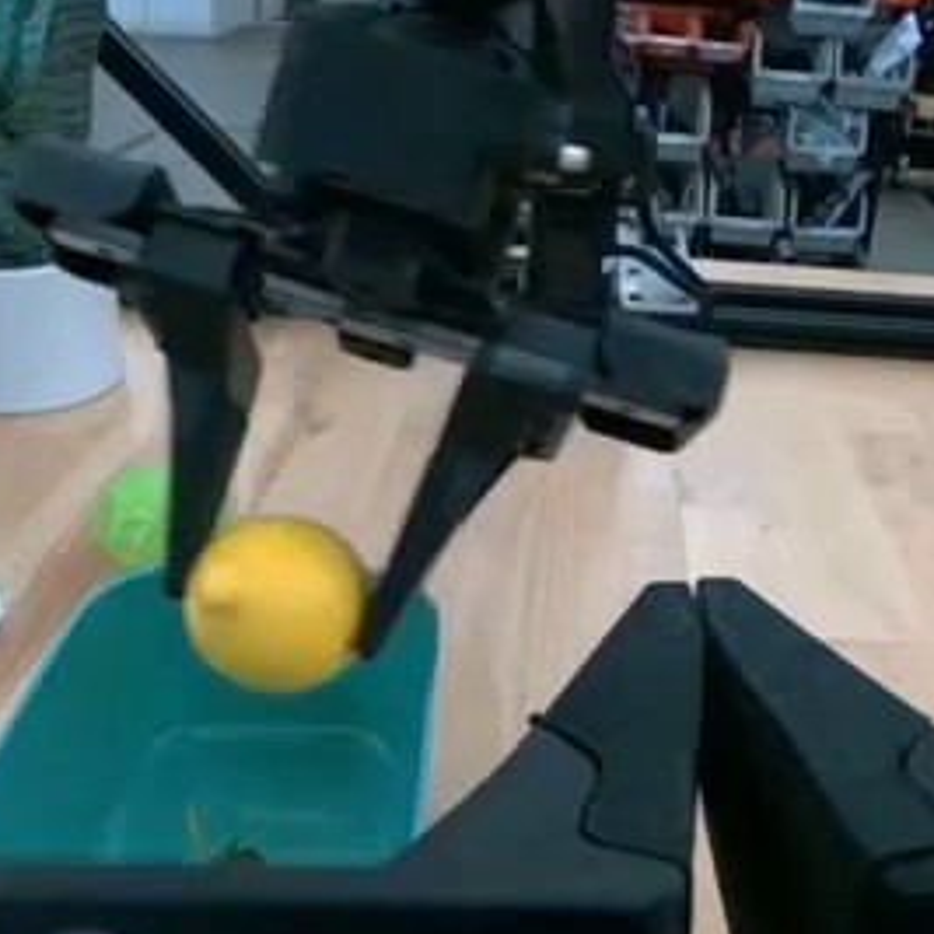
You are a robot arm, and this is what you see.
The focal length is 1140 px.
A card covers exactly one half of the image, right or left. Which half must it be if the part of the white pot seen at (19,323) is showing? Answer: Right
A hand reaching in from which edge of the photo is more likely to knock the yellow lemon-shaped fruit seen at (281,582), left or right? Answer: Left
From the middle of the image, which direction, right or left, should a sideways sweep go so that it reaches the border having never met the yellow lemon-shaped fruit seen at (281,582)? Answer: Right
